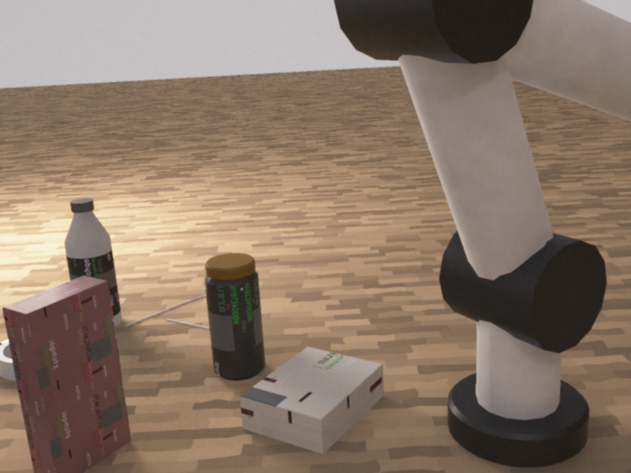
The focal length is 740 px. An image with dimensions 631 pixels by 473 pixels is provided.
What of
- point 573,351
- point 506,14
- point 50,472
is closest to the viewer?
point 506,14

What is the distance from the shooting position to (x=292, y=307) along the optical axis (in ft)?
3.49

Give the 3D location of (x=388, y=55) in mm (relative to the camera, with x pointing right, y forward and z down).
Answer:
(57, 576, -142)

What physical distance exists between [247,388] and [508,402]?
11.91 inches

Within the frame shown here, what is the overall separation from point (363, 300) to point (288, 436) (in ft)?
1.23

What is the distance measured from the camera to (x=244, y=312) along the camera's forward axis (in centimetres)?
83.3

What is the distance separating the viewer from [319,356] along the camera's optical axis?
822mm

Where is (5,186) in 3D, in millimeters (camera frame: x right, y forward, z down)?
(-829, 1968, -134)

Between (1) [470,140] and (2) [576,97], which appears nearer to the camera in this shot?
(1) [470,140]

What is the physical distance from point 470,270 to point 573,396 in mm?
174

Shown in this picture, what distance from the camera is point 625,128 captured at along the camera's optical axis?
7.533 ft

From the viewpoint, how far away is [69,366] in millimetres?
672

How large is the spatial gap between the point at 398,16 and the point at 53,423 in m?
0.46

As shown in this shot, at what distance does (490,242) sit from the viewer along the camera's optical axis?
0.62 metres

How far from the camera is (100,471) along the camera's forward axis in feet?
2.31

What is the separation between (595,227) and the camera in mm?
1350

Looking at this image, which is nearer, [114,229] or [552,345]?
[552,345]
